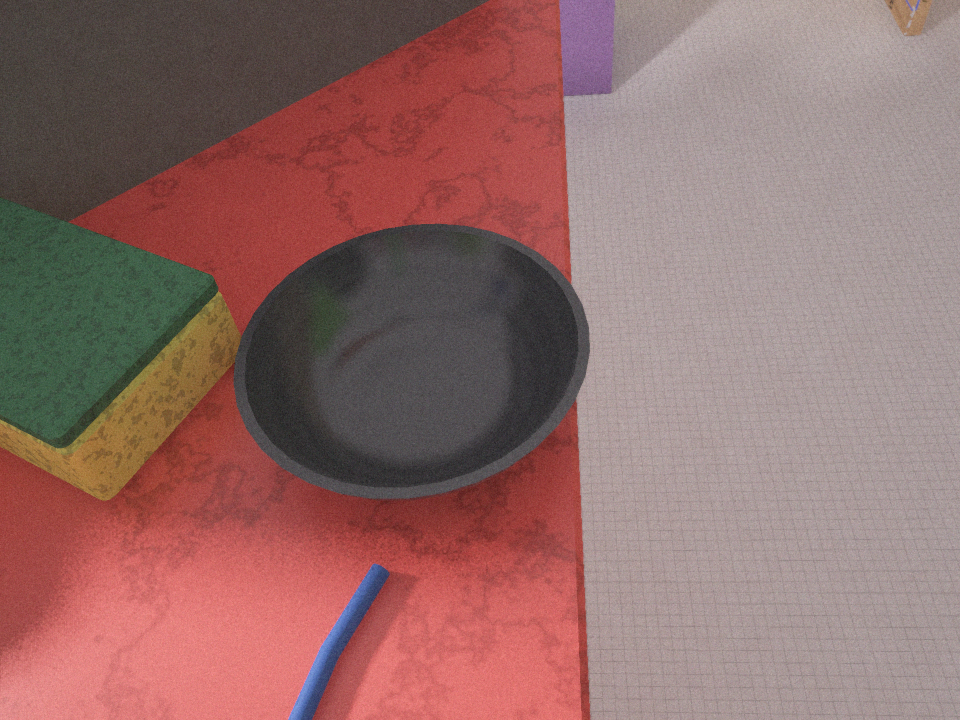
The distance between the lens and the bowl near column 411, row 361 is 24.6 cm.
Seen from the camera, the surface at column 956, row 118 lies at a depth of 148.2 cm.
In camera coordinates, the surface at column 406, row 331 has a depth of 25.4 cm.
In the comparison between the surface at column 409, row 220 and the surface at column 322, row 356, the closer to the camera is the surface at column 322, row 356.
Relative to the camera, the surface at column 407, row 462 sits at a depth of 22.3 cm.
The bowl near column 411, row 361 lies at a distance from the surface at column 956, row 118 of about 157.3 cm.
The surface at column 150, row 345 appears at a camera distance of 22.1 cm.
